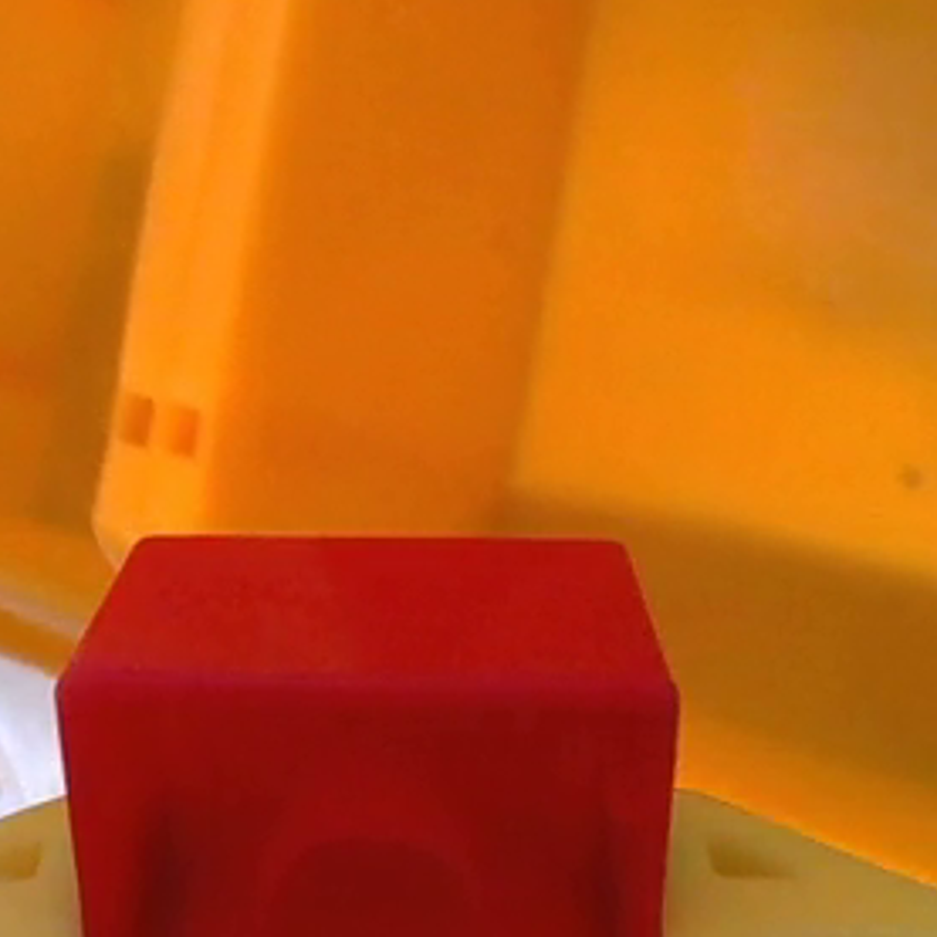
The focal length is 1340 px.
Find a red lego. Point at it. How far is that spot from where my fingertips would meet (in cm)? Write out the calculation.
Where the fingertips would meet: pixel (378, 872), depth ≈ 9.3 cm
Red lego: pixel (373, 762), depth ≈ 6.8 cm
Ahead = object depth − fingertip depth = 6.8 − 9.3 = -2.5 cm
Right of the fingertips ≈ 0.0 cm
Down from the fingertips ≈ -1.5 cm
Total distance = √(ahead² + right² + down²) = √((-2.5)² + 0.0² + (-1.5)²) = 2.9 cm
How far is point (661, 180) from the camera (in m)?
0.223
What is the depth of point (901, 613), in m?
0.193
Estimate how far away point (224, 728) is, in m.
0.068
